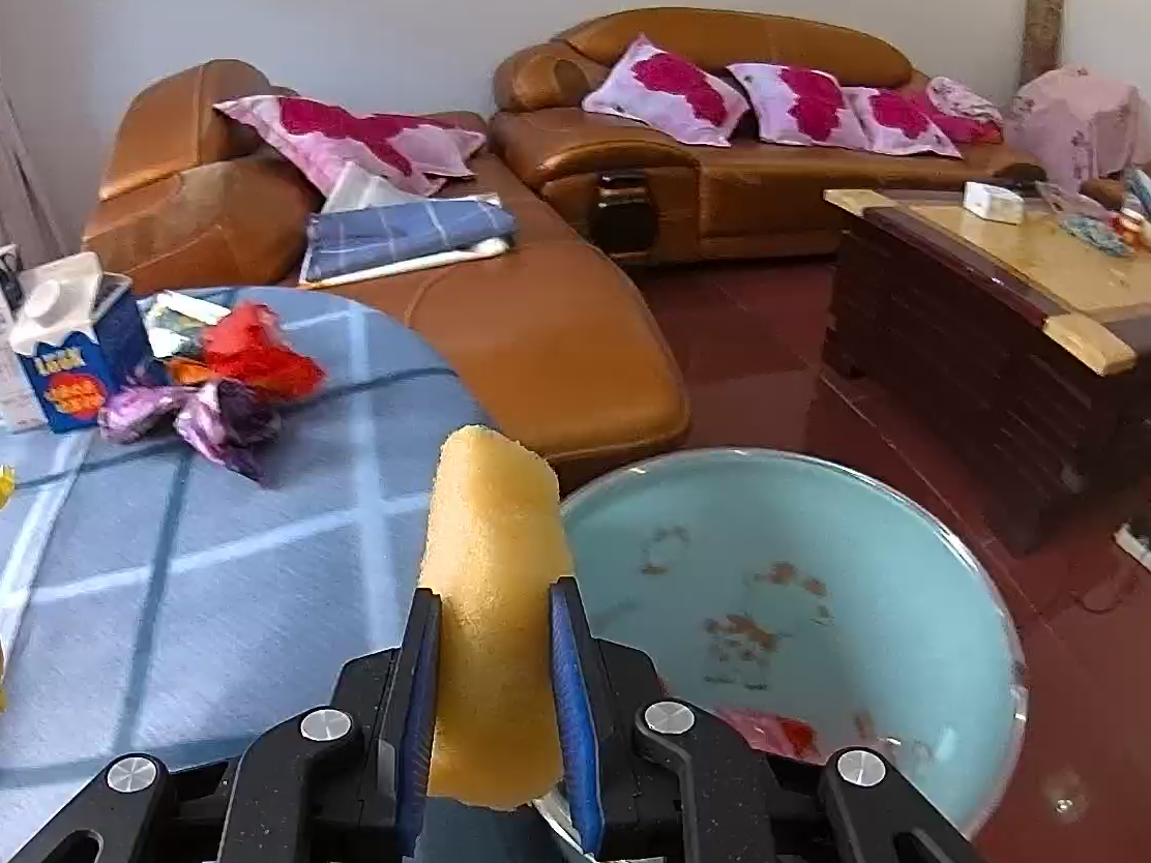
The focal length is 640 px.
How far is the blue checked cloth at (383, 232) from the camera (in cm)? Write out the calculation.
True span ≈ 36.3 cm
Opposite edges: (307, 250), (500, 206)
Apparent span = sqrt((500 - 307)^2 + (250 - 206)^2) = 198 px
Depth = focal length * true span / apparent span = 640 * 36.3 / 198 = 117.3 cm
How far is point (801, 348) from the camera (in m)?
1.51
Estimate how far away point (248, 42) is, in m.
2.01
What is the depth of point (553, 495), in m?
0.15
